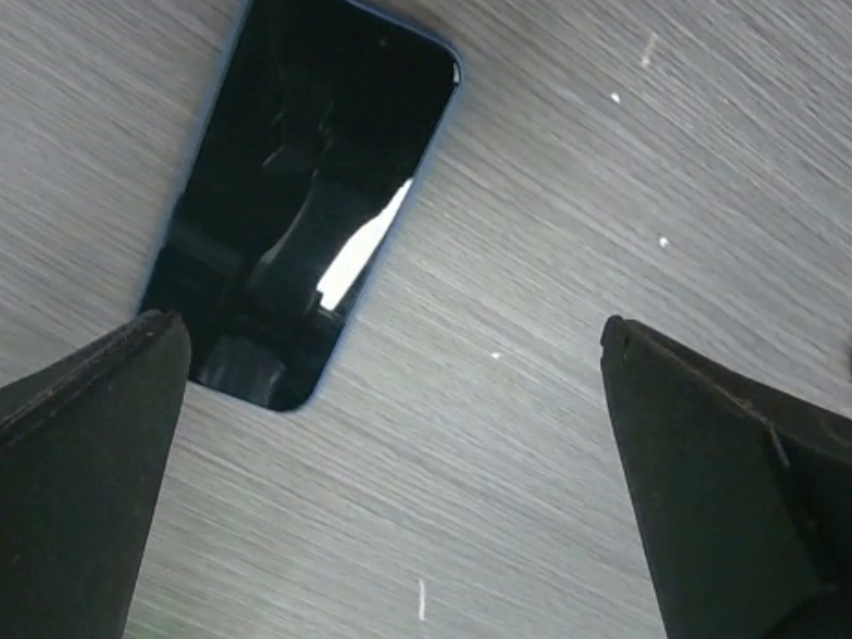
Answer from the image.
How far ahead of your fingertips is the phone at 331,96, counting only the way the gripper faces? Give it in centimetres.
The fingertips would come level with the phone at 331,96 after a forward move of 9.9cm.
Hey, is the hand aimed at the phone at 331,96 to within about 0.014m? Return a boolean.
False
